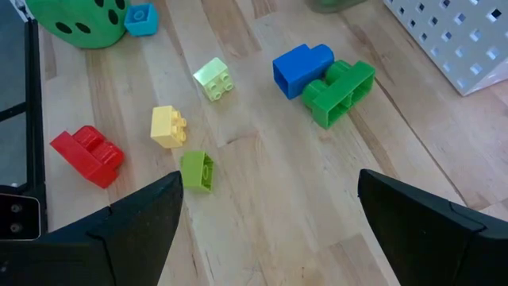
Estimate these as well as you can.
| fingertip-to-small green brick at [212, 76] distance (cm) | 18 |
| the small blue brick at [300, 66] left-right relation to gripper | right |
| the yellow brick at [168, 121] distance (gripper tips) (cm) | 17 |
| the small blue brick at [300, 66] z distance from camera (cm) | 25 |
